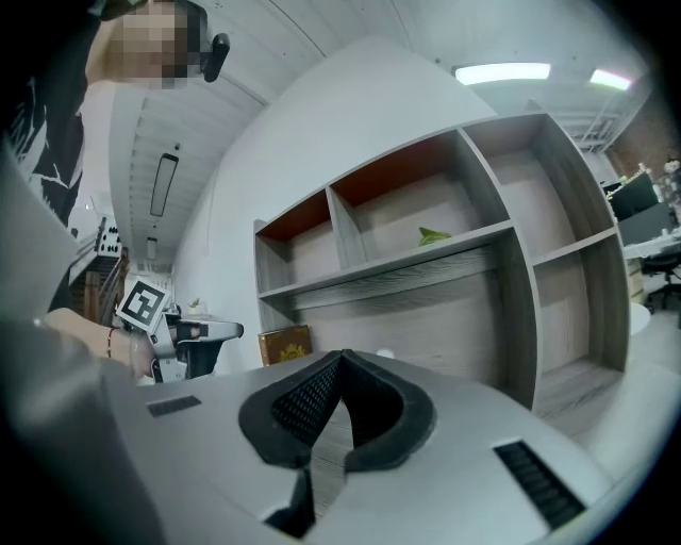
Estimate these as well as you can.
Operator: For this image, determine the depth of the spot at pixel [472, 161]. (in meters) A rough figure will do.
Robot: Around 0.22 meters
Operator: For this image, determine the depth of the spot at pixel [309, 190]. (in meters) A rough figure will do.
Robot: Around 0.57 meters
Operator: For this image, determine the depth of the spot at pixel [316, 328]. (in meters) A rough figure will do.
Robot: Around 0.50 meters
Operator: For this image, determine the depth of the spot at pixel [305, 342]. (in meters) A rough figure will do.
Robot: Around 0.49 meters
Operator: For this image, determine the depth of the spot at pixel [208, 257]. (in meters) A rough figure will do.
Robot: Around 1.16 meters
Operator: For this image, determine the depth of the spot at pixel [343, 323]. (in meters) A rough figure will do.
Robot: Around 0.45 meters
